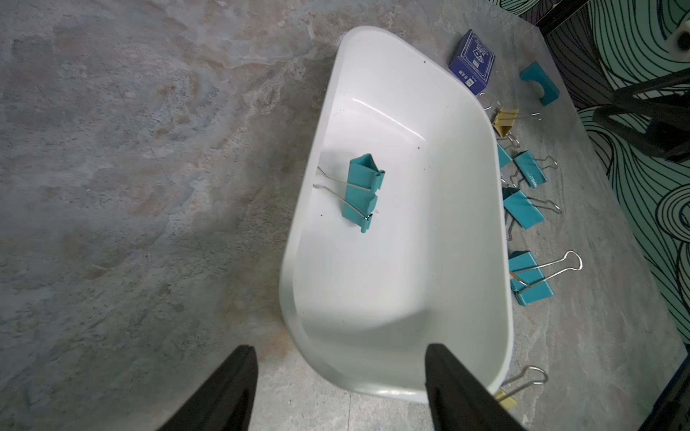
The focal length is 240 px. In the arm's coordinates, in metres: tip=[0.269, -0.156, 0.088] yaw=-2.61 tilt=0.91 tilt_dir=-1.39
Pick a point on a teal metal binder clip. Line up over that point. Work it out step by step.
Teal metal binder clip: at (530, 286)
Where the gripper would land: (292, 341)
Offset right in the image ≈ 0.264 m
Offset up in the image ≈ 0.043 m
Image right, in the arm's axes = (cos(yaw), sin(yaw)) = (cos(-2.61), sin(-2.61)) = (-0.862, -0.507)
Image up, in the arm's axes = (-sin(yaw), cos(yaw)) = (0.507, -0.862)
Move = offset right * image right + offset up * image up = 0.264 * (-0.862, -0.507) + 0.043 * (0.507, -0.862) = (-0.206, -0.171) m
New position = tip + move = (0.269, -0.156) + (-0.206, -0.171) = (0.063, -0.327) m
Length of the move = sqrt((-0.206)^2 + (-0.171)^2) = 0.268 m
Lined up before moving (within 0.02 m)? 0.268 >= 0.02, so no
